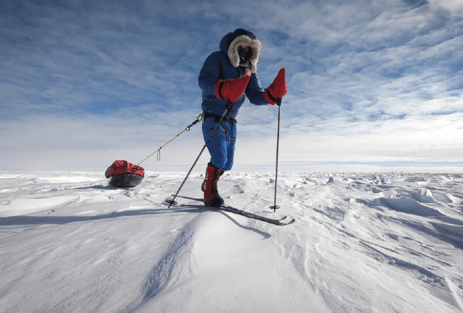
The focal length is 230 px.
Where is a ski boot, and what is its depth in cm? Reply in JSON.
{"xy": [212, 186], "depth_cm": 240.4}
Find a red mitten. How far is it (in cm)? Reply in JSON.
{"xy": [276, 89], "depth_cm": 225.9}
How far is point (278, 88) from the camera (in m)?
2.24
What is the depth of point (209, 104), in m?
2.43
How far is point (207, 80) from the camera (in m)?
2.27
